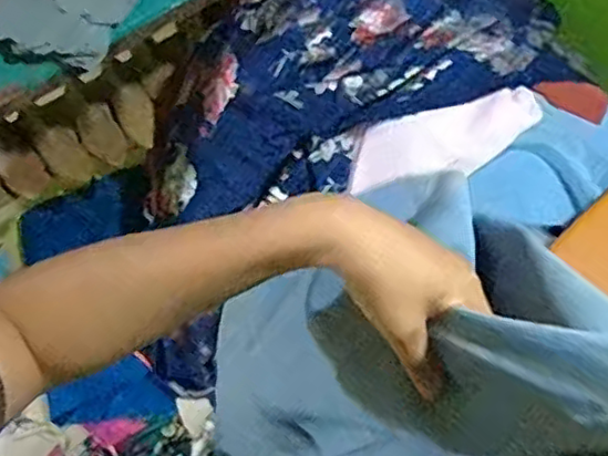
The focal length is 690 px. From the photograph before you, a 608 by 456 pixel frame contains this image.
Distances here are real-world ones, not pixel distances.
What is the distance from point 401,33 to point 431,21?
0.049m

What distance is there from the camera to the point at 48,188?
1.314 m

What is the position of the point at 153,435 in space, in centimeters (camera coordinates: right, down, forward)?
(-27.7, 38.0, 127.5)

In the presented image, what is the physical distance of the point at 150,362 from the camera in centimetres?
131.7

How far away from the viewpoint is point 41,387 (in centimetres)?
39.0

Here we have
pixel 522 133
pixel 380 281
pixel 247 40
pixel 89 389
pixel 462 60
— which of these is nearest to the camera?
pixel 380 281

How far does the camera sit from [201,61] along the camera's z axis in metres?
1.137

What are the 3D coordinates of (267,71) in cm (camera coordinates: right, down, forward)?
(-5.6, -23.8, 103.9)

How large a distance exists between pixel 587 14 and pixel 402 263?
1189 mm

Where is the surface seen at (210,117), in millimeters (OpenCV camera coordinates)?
(-149, -177, 1097)

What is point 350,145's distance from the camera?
1006 millimetres

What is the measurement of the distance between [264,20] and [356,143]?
0.244m

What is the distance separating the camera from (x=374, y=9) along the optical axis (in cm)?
102.8

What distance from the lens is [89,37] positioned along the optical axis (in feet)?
3.117

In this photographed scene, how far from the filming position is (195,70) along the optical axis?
1.147m

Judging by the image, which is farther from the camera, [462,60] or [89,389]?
[89,389]

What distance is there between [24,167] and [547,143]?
92.0 cm

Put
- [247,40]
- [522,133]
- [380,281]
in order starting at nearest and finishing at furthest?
1. [380,281]
2. [522,133]
3. [247,40]

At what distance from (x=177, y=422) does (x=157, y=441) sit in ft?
0.157

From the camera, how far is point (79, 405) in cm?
130.4

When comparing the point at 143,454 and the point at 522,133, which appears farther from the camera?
the point at 143,454

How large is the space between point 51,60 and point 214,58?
10.20 inches

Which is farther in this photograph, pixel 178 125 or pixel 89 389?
pixel 89 389
